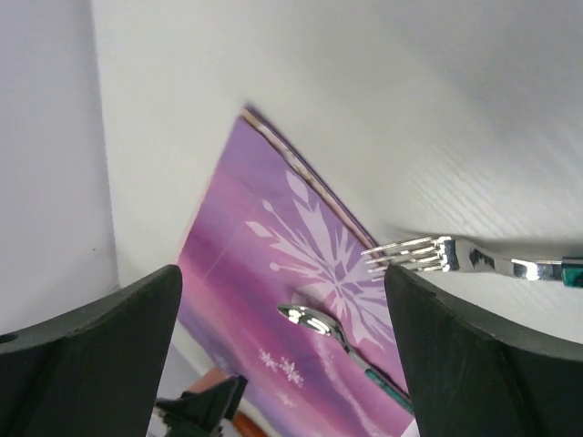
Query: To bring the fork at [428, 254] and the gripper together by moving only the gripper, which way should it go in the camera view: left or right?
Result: right
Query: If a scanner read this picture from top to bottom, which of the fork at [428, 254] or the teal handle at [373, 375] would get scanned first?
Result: the fork
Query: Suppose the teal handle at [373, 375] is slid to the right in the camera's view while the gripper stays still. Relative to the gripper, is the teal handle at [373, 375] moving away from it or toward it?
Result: away from it
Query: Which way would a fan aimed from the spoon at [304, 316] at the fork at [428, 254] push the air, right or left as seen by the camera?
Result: right
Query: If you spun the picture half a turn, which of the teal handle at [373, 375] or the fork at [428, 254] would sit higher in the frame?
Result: the teal handle
